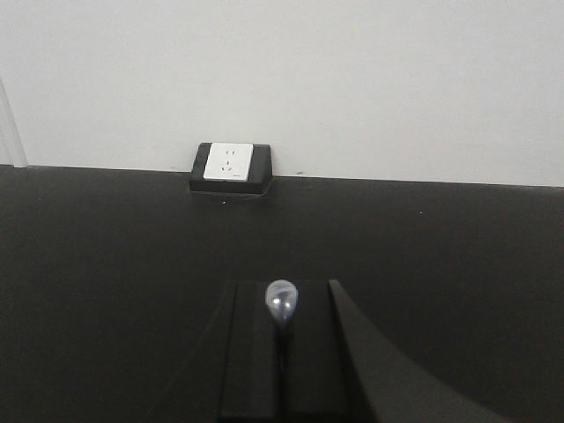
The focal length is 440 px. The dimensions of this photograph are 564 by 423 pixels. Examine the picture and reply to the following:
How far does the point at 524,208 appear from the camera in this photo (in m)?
0.713

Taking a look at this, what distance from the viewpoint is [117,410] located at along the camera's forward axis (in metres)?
0.403

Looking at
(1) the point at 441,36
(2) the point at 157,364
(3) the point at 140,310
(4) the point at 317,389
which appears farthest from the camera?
(1) the point at 441,36

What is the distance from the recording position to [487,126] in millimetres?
752

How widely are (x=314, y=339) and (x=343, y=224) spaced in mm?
598

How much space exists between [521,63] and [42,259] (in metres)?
0.793

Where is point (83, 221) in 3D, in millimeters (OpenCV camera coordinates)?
(-331, 41, 724)

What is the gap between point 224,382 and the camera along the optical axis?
79mm

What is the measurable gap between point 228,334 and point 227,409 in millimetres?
24

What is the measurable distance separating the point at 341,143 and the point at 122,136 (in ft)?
1.453

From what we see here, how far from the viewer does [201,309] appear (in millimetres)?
521

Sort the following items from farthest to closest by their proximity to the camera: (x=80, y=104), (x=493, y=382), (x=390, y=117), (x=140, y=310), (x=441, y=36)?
1. (x=80, y=104)
2. (x=390, y=117)
3. (x=441, y=36)
4. (x=140, y=310)
5. (x=493, y=382)

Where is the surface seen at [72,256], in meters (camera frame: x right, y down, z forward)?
(-0.304, 0.087, 0.633)

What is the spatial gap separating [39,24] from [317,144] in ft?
1.846

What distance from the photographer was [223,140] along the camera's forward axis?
85.0 centimetres

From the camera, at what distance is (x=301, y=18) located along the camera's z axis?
724 mm

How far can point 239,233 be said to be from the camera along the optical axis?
675 millimetres

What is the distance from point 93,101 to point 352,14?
520 millimetres

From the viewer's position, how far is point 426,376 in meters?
0.079

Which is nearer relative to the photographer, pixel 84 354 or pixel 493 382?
pixel 493 382

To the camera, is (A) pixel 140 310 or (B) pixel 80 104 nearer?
(A) pixel 140 310

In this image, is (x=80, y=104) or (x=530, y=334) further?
(x=80, y=104)

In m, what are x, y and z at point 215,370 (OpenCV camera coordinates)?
(-0.013, 0.033, 0.083)
